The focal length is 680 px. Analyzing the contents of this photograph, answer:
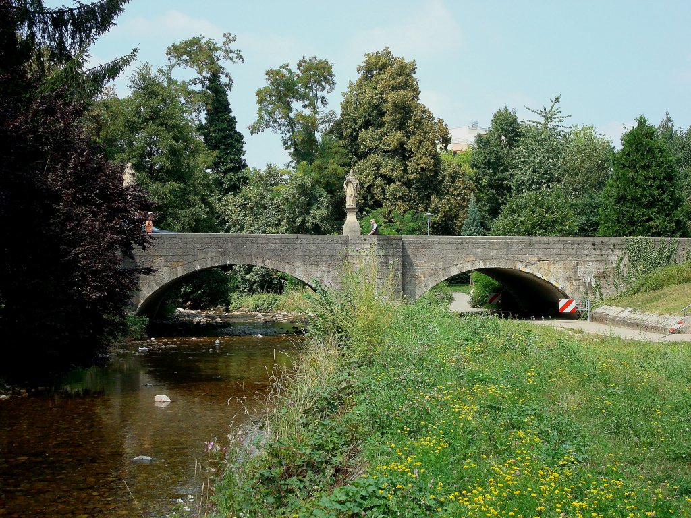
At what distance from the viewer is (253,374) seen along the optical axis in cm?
1307

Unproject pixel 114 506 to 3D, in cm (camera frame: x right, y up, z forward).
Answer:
(-215, -230, 632)

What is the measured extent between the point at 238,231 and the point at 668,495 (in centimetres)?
2826

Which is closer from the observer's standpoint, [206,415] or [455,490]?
[455,490]

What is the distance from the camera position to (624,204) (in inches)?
927

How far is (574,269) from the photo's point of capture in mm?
20406

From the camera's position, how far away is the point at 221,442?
818 cm

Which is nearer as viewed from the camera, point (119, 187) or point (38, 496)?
point (38, 496)

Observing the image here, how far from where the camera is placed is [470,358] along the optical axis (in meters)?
9.02

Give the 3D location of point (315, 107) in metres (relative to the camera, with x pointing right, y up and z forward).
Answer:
(-1.52, 7.65, 34.38)

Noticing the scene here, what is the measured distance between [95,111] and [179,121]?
3.26 meters

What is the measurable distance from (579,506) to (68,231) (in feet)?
31.0

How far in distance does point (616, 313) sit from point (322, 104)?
821 inches

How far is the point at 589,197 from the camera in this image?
36875 millimetres

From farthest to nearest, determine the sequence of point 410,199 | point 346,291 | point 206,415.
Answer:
1. point 410,199
2. point 346,291
3. point 206,415

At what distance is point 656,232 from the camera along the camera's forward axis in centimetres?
2312

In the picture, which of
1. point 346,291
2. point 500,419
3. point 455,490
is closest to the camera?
point 455,490

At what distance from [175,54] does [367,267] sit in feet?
89.4

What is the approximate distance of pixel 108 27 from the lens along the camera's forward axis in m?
10.6

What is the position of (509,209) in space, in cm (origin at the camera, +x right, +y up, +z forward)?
(630, 190, 2608)

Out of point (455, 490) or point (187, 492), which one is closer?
point (455, 490)

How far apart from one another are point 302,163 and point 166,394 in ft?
72.0

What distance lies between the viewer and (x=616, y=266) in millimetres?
20734
